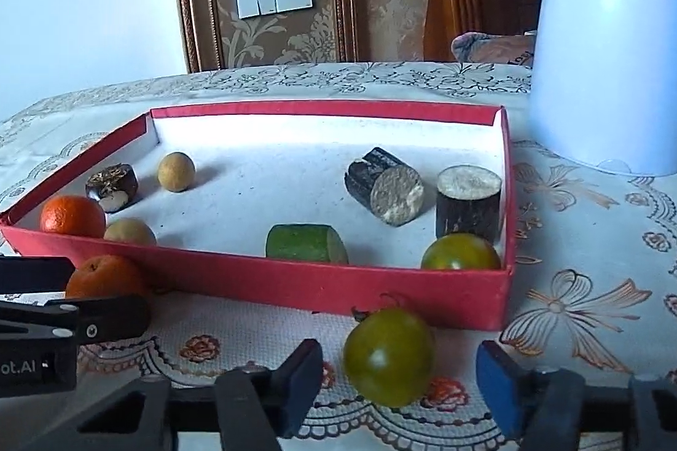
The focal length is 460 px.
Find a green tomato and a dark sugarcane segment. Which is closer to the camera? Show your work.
Green tomato: pixel (390, 351), depth ~ 14.6 cm
Dark sugarcane segment: pixel (380, 182), depth ~ 23.8 cm
Depths: 14.6 < 23.8
Answer: green tomato
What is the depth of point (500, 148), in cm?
30.4
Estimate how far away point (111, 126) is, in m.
0.458
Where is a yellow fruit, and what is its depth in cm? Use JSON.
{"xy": [128, 229], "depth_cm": 22.1}
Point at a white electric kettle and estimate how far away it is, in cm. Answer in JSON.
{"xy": [626, 74], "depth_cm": 28.1}
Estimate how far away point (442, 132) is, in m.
0.331
